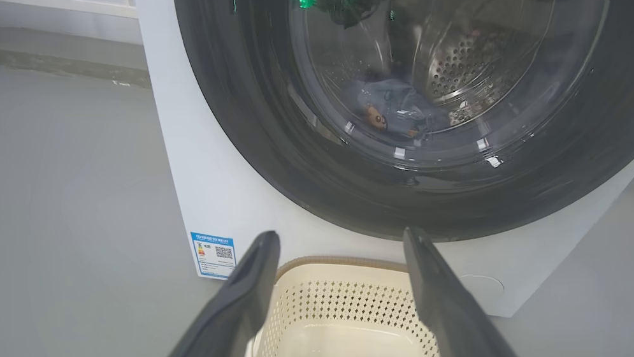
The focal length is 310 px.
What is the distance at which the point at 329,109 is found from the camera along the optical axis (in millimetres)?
355

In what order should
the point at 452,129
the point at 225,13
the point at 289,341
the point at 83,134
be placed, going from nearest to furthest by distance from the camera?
the point at 225,13, the point at 452,129, the point at 289,341, the point at 83,134

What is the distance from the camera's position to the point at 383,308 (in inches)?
19.37

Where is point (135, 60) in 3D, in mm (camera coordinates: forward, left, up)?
(1083, 590, 385)

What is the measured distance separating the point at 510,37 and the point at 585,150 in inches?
5.28

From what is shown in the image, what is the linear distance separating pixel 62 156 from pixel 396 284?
0.821 m

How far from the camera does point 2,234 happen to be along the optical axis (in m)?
0.603

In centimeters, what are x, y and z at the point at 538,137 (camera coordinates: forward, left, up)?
(30.3, -23.1, 4.3)

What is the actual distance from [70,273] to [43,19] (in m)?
1.070

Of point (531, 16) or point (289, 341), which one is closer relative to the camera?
point (531, 16)

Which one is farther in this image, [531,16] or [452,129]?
[452,129]

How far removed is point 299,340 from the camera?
0.493 metres

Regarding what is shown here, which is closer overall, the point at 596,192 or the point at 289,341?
the point at 596,192

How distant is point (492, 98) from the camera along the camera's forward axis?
0.335 m

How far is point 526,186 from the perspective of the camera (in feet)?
1.021

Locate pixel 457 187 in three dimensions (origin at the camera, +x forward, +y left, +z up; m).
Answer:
(0.339, -0.160, -0.011)

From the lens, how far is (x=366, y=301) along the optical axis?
48.8 cm

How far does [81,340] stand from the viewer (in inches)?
18.52

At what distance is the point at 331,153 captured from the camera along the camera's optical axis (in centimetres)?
35.2

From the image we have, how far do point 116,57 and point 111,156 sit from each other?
46.7cm

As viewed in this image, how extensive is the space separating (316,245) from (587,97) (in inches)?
14.27

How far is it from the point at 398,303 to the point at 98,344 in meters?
0.442

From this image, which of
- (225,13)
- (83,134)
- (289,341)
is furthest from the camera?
(83,134)
